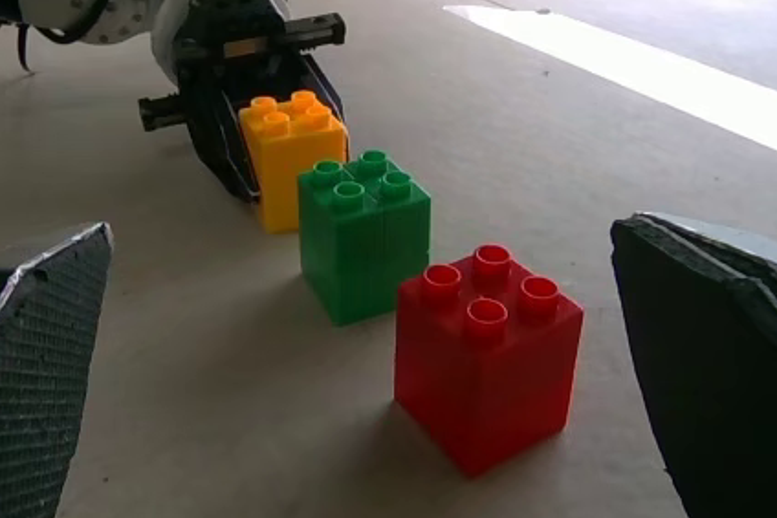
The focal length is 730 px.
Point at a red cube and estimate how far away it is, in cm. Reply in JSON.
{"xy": [486, 330], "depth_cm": 15.3}
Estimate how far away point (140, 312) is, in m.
0.23
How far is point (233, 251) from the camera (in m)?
0.25
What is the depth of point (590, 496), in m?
0.16
